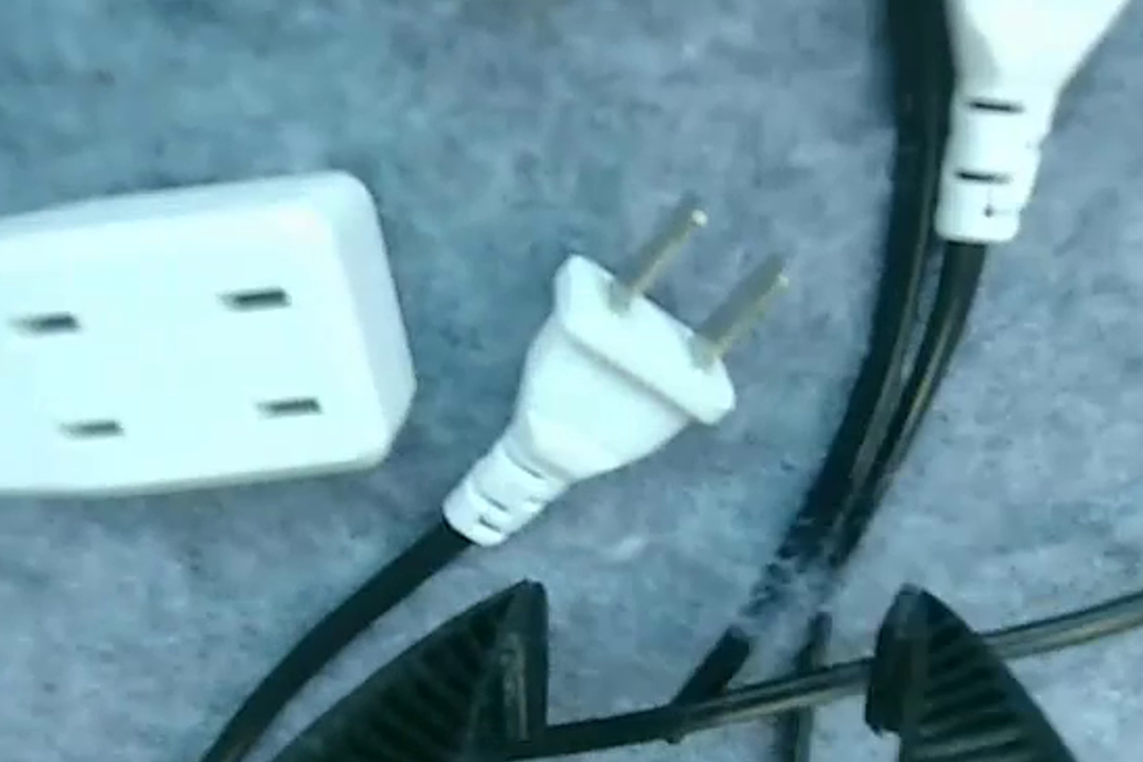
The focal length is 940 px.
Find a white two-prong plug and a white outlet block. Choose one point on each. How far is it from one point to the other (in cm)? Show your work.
White two-prong plug: pixel (612, 370), depth ≈ 11.0 cm
White outlet block: pixel (161, 330), depth ≈ 9.8 cm
Gap in the image plane ≈ 4.6 cm
Depth gap = 11.0 - 9.8 = 1.2 cm
Straight-line distance = √(gap in the image plane² + depth gap²) = √(4.6² + 1.2²) = 4.8 cm
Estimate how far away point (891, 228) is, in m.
0.114
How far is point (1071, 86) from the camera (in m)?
0.107
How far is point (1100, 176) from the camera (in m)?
0.112
